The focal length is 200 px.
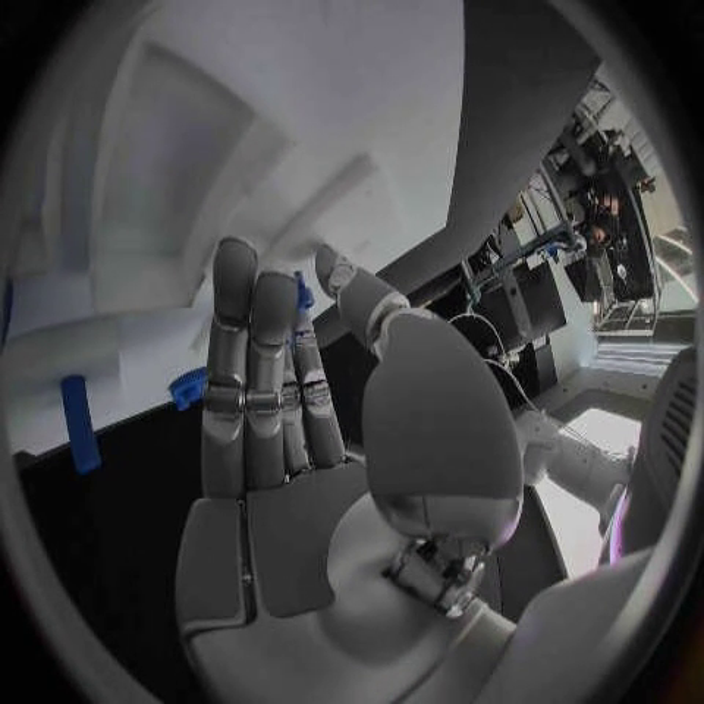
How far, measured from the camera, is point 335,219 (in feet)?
0.32

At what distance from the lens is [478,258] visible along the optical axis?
1.50 meters

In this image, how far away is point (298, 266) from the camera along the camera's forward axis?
0.406 feet

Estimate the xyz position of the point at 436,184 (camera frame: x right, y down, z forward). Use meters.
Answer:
(0.061, -0.091, 0.108)

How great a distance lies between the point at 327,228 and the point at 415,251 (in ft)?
0.62

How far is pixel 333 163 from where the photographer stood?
2.59 inches

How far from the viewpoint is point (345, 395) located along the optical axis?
1.46 meters

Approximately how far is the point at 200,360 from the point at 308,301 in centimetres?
14.4

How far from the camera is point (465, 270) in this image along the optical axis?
93.7 centimetres

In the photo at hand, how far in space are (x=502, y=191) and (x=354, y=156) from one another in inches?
8.95

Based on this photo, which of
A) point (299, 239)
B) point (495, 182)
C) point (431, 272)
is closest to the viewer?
point (299, 239)

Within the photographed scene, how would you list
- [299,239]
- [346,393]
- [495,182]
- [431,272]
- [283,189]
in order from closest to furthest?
[283,189], [299,239], [495,182], [431,272], [346,393]

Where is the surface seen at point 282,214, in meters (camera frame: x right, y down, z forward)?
(-0.030, -0.050, 0.080)

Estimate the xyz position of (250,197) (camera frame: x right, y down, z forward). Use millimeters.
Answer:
(-37, -47, 61)

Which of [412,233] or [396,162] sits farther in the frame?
[412,233]

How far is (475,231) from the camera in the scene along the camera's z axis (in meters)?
0.28

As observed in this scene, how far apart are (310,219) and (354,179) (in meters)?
0.03

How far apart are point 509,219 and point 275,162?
4.095ft

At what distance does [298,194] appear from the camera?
73 millimetres

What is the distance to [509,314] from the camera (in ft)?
2.87

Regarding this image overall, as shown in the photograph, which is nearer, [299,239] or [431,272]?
[299,239]

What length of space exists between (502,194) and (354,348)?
164.4cm

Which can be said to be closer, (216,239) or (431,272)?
(216,239)
